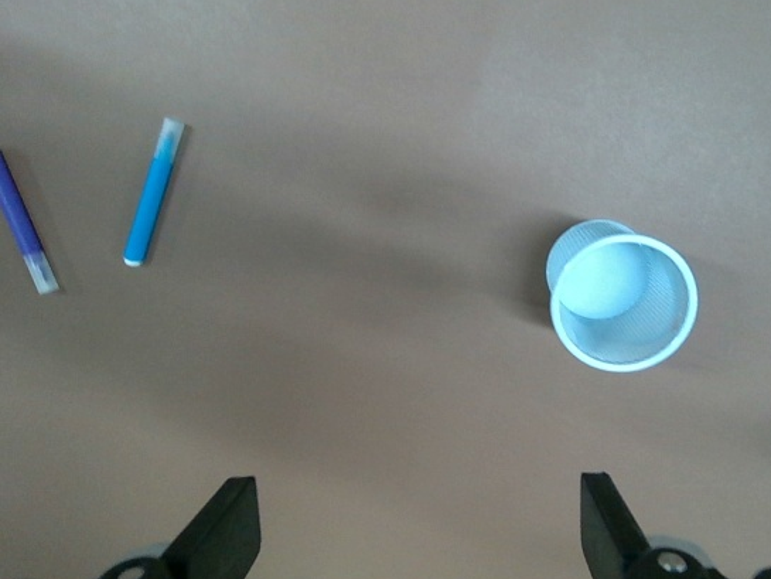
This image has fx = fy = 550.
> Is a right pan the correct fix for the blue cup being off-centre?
Yes.
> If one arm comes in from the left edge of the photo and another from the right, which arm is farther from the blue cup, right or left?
Left.
